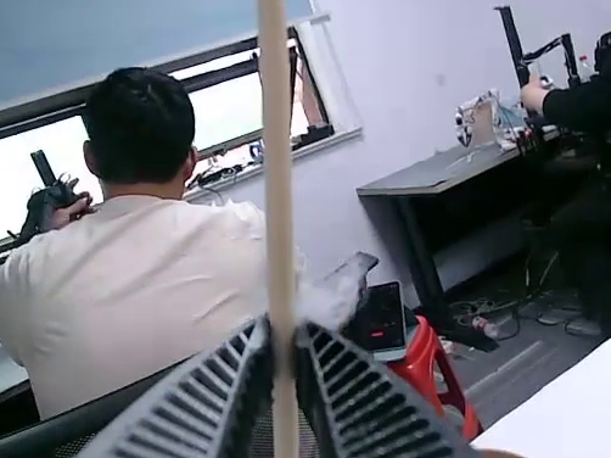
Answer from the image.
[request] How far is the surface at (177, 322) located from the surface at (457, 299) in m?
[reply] roughly 1.94 m
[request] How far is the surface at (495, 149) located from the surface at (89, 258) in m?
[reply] roughly 1.81 m
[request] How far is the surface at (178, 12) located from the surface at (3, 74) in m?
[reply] roughly 0.68 m
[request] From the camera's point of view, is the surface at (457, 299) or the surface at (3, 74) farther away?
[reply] the surface at (457, 299)
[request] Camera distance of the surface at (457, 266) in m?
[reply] roughly 2.42 m
